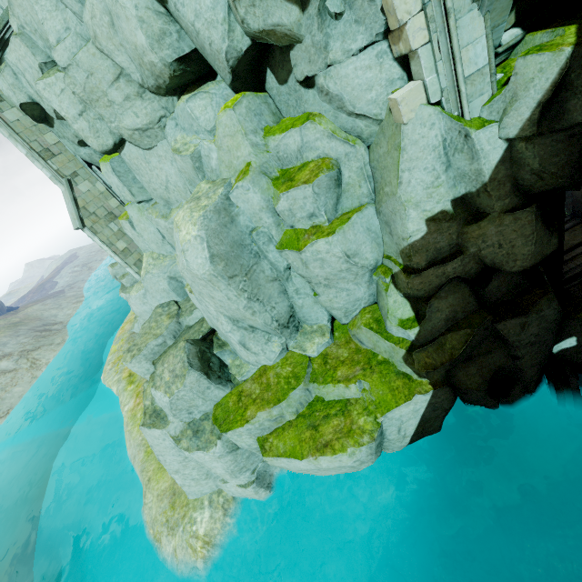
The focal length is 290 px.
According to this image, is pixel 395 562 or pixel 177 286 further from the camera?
pixel 177 286

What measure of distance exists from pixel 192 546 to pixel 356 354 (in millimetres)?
8483

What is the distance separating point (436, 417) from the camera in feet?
25.9

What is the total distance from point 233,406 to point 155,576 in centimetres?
714

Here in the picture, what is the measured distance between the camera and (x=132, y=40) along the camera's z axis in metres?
6.71

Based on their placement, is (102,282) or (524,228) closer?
(524,228)

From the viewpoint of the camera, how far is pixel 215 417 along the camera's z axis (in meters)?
8.91

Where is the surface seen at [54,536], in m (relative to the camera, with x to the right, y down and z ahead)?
(-13.47, 13.94, 16.55)

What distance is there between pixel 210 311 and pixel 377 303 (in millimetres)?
5080

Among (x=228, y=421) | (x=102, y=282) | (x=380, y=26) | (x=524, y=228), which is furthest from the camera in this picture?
(x=102, y=282)

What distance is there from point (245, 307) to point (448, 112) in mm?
6208

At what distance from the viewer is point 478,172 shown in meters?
5.39

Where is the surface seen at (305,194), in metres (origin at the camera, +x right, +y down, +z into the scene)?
(0.33, -2.27, 6.81)

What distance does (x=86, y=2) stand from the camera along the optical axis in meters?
6.71

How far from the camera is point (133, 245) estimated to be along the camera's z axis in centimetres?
1502

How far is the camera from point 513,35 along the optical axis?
4867 millimetres

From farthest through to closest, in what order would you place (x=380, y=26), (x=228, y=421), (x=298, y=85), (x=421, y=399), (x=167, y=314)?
(x=167, y=314), (x=228, y=421), (x=421, y=399), (x=298, y=85), (x=380, y=26)

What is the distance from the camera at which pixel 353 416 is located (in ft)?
25.0

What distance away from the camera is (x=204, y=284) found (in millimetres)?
7633

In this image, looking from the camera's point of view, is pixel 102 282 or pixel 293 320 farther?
pixel 102 282

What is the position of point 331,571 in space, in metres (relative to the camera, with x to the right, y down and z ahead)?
(1.12, 7.78, 8.07)

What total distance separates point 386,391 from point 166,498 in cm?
978

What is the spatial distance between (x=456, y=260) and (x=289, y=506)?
368 inches
